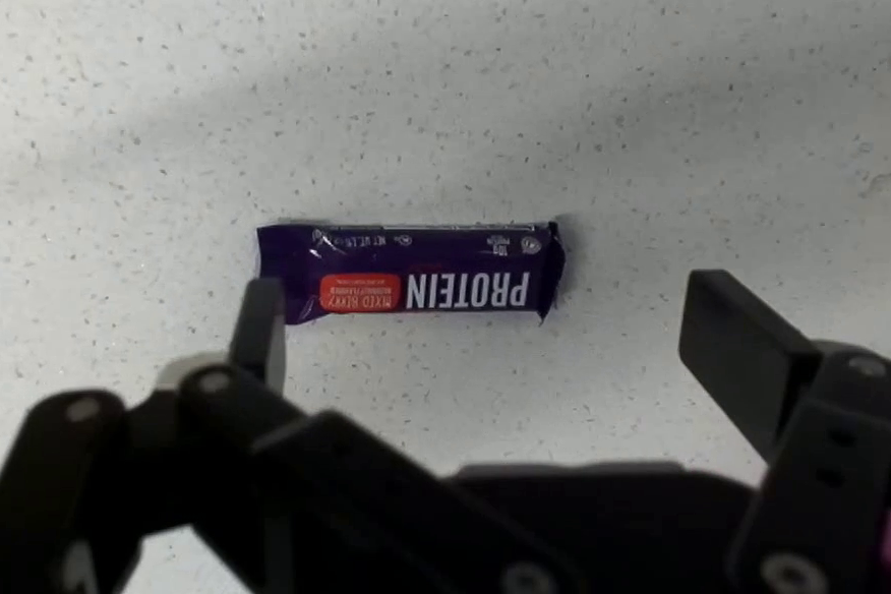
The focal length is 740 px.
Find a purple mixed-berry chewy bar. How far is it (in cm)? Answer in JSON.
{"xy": [352, 270], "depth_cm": 32.4}
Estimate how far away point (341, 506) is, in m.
0.082
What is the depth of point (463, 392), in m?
0.375
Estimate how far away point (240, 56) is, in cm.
30.1
